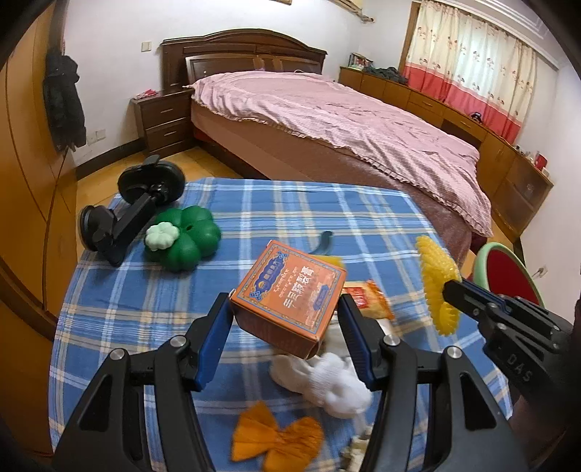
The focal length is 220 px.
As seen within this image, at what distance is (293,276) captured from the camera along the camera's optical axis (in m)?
0.111

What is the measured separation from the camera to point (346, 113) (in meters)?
1.124

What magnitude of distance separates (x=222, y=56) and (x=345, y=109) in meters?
1.301

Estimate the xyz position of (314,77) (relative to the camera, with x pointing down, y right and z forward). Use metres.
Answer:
(-1.798, 0.294, 1.969)

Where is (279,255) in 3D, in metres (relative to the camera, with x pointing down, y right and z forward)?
(0.008, -0.005, 0.119)

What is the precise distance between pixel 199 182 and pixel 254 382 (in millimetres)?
299

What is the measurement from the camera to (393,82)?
221.7 cm

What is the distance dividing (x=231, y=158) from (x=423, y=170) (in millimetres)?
1128

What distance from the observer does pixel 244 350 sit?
180 mm

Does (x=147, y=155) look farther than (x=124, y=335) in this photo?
Yes

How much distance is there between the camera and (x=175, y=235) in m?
0.215

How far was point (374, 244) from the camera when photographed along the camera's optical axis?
0.966 ft

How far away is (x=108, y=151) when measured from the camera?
4.317 ft

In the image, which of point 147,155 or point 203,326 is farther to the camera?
point 147,155

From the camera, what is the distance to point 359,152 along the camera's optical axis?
761mm

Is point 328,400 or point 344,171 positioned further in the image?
point 344,171

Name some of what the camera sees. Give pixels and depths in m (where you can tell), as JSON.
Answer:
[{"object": "orange snack packet", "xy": [370, 297], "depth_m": 0.211}, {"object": "green clover-shaped toy", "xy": [185, 238], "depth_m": 0.225}, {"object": "orange cardboard box", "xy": [290, 296], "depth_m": 0.104}, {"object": "orange paper bow", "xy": [275, 439]}, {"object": "black suction mount", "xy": [134, 207], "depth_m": 0.223}]

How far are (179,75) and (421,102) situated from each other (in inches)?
110.09
